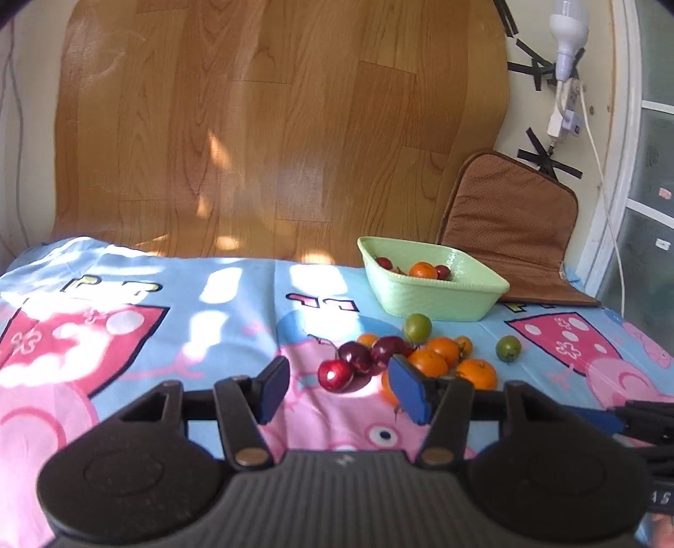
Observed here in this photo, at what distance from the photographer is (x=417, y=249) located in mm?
473

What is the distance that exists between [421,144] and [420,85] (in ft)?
0.320

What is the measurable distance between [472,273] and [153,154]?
1.673 feet

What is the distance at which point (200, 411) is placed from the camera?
8.6 cm

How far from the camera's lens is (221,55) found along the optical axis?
329mm

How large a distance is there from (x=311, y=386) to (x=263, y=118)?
368 mm

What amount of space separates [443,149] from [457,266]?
194mm

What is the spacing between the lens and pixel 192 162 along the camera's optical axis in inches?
15.88

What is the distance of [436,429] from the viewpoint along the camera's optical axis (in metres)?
0.071

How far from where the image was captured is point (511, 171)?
0.492m

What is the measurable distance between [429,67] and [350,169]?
8.34 inches

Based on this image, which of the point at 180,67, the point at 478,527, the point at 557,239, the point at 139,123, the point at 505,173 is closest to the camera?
the point at 478,527

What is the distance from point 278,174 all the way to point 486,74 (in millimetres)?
387

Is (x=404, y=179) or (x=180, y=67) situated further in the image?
(x=404, y=179)

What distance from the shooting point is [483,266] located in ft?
1.339

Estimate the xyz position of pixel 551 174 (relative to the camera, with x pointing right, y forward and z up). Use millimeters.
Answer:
(441, 530, 246)

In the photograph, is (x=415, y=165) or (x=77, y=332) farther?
(x=415, y=165)

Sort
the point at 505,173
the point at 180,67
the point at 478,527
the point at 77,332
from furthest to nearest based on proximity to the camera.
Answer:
the point at 505,173 → the point at 180,67 → the point at 77,332 → the point at 478,527

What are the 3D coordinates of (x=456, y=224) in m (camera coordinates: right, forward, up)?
(0.198, 0.523, 0.116)

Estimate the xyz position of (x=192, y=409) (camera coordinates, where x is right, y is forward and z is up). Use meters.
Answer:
(-0.047, 0.084, -0.037)

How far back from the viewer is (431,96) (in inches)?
15.82

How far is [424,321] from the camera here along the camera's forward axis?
0.294m

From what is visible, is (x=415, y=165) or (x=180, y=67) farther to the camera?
(x=415, y=165)
